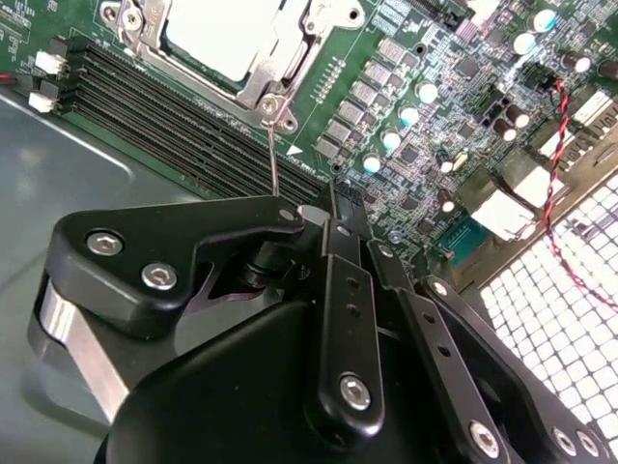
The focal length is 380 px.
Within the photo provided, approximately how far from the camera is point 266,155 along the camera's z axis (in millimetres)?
196

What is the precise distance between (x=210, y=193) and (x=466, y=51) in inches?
5.62

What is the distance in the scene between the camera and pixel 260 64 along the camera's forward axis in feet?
0.55

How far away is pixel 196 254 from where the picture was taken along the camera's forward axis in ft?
0.28

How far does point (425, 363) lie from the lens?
0.08 meters

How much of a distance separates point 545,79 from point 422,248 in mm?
100

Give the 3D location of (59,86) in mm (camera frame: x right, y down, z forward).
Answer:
(-114, -66, 173)

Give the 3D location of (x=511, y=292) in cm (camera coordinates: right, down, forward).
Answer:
(8.7, 2.7, 16.3)

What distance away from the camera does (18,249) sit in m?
0.14

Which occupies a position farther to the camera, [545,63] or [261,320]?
[545,63]

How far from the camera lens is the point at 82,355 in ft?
0.23

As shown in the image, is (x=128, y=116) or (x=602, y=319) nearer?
(x=602, y=319)

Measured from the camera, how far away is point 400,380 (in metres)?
0.08

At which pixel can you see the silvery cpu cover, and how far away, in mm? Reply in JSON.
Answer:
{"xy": [291, 58], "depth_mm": 166}

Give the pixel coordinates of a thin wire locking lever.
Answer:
[273,157]

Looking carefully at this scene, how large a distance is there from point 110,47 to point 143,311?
0.534ft

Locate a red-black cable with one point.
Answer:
[553,178]

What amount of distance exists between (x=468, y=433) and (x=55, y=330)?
0.08 metres

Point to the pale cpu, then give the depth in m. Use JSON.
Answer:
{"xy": [227, 33], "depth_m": 0.162}

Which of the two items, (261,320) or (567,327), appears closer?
(261,320)

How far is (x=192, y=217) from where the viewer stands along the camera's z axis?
0.305 ft
